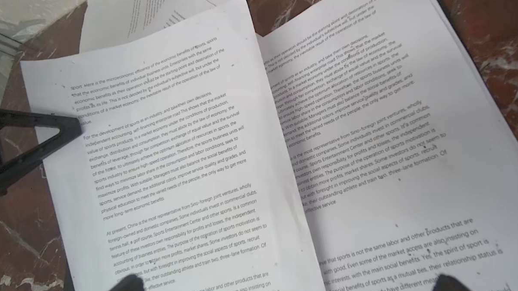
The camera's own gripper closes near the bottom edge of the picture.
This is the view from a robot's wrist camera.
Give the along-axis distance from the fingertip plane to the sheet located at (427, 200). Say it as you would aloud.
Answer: ninety-four millimetres
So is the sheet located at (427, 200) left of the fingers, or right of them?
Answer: right
